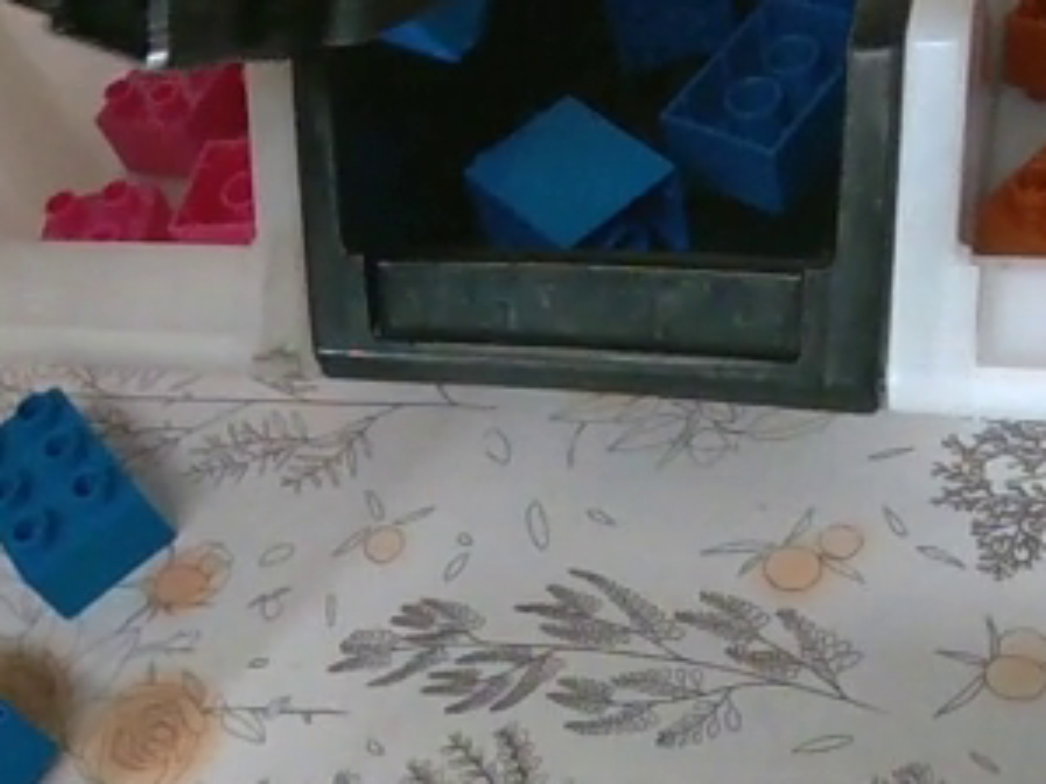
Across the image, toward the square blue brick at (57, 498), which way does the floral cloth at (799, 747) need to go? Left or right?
Left.
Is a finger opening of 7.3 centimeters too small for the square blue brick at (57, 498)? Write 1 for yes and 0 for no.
0
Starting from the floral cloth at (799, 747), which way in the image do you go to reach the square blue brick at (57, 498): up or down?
Up.
